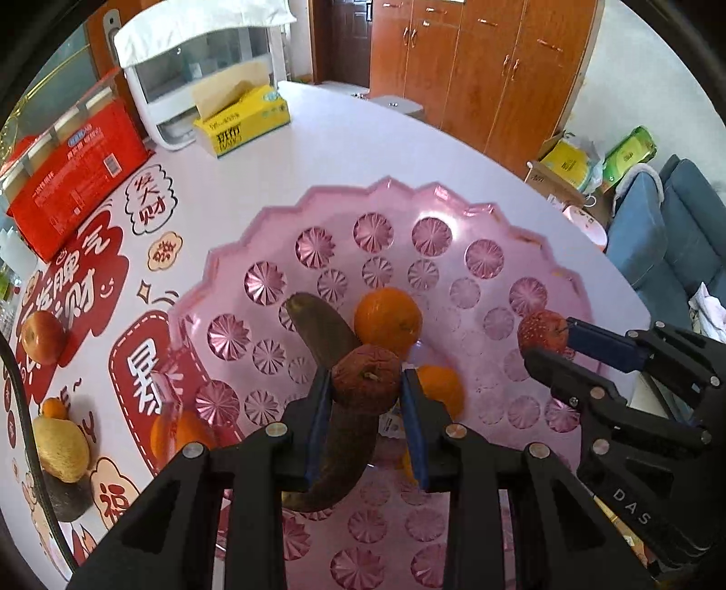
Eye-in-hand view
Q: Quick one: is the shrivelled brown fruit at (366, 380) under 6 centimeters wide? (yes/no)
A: yes
